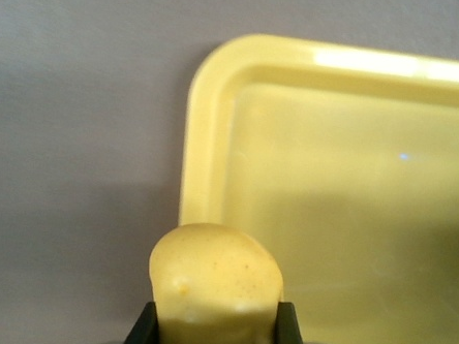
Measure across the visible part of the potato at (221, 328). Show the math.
Physical size ~ 3.9 cm
Edge pixels: (159, 328), (274, 328)
Size in pixels = 274 - 159 = 115 px
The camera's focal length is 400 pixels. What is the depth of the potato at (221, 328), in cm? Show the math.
Depth = focal length * physical size / size in pixels = 400 * 3.9 / 115 = 13.6 cm
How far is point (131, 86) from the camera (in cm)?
22.8
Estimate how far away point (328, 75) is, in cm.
21.8
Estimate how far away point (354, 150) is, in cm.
24.6
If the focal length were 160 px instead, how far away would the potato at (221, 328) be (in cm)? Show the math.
Depth = focal length * physical size / size in pixels = 160 * 3.9 / 115 = 5.4 cm
